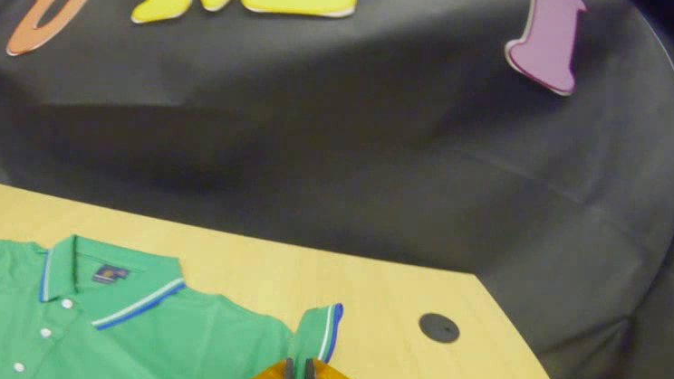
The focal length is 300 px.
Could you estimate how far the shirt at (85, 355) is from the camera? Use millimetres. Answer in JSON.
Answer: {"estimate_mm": 119}
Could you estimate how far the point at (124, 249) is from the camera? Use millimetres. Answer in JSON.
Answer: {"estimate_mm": 265}
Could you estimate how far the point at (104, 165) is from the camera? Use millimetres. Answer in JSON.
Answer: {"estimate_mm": 369}
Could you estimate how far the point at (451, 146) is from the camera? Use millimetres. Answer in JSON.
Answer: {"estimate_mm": 368}
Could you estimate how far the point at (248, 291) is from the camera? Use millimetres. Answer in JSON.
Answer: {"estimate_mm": 275}
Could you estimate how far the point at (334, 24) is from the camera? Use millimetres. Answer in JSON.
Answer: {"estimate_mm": 302}
